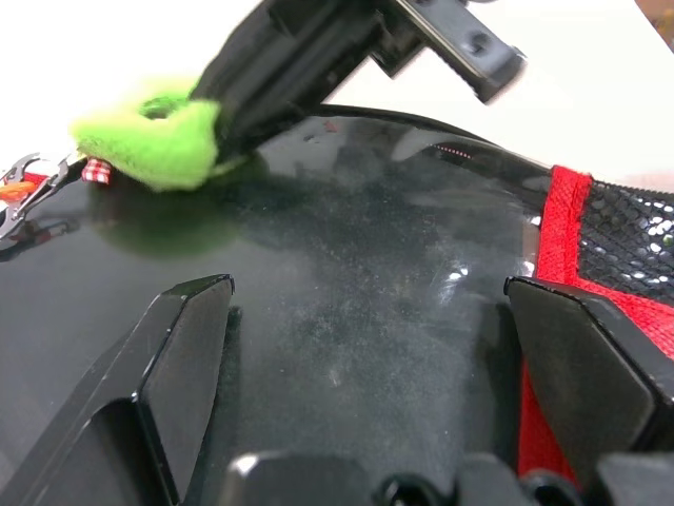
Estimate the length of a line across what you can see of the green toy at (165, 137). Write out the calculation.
Physical size: about 3.8 cm
Endpoints: (111, 165), (219, 111)
Size in the image = sqrt((219 - 111)^2 + (165 - 111)^2) = 121 px
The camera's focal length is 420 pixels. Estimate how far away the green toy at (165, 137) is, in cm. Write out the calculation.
Distance = focal length * physical size / size in the image = 420 * 3.8 / 121 = 13.2 cm
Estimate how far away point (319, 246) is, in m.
0.127
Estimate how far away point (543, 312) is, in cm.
8.6
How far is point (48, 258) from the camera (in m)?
0.127
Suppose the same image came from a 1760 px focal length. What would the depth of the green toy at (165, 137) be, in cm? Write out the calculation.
Distance = focal length * physical size / size in the image = 1760 * 3.8 / 121 = 55.3 cm
